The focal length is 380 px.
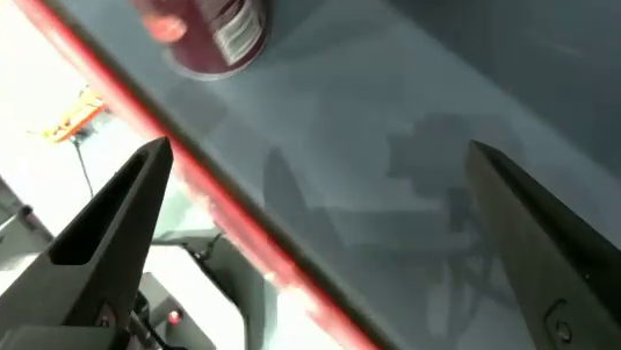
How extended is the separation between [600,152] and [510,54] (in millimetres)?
74

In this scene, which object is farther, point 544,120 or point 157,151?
point 544,120

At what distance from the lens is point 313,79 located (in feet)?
0.775

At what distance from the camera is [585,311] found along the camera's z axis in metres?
0.076

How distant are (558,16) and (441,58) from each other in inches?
3.02

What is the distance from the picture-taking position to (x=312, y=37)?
242mm

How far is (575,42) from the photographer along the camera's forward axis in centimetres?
23.3

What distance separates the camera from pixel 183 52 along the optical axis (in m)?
0.212

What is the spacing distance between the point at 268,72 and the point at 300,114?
0.035 meters

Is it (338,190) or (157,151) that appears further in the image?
(338,190)

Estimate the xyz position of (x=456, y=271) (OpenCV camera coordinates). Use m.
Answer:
(0.077, 0.051, 0.208)

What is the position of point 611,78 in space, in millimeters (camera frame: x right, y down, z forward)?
(174, -56, 228)

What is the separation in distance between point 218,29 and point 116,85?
0.087 meters

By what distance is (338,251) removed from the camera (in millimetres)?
213

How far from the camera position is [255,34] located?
224mm

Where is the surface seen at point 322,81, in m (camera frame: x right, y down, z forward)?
(0.007, -0.057, 0.236)

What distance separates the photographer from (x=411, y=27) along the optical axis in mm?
240

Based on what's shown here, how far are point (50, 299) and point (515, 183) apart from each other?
108 mm

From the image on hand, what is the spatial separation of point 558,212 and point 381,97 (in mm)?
151

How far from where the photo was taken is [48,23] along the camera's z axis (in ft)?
0.795
